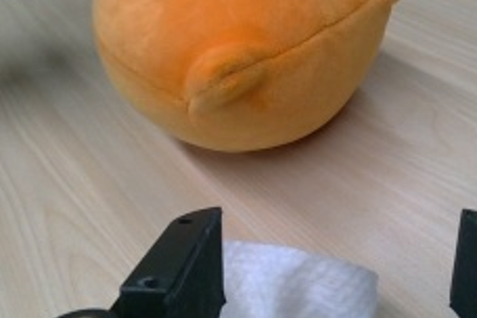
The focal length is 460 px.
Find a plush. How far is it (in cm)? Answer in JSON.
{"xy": [237, 36], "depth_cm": 16.6}
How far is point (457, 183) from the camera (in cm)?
20.1
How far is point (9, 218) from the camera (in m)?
0.24
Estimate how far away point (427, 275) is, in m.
0.18
